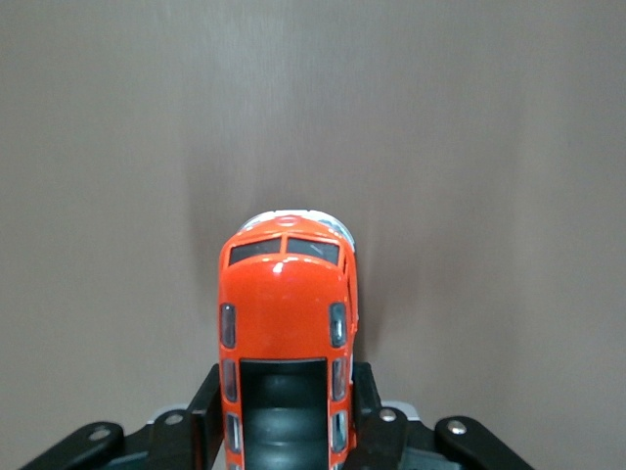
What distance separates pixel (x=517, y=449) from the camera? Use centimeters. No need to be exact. 18 centimeters or so.
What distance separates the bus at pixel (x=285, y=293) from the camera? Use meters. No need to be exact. Close to 0.11 meters.
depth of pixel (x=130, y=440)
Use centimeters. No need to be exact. The depth is 11 centimeters.
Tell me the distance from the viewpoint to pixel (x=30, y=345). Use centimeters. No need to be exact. 17 centimeters, roughly.
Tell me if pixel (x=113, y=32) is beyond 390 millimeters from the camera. No.
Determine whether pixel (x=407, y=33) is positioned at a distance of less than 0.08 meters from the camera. No.
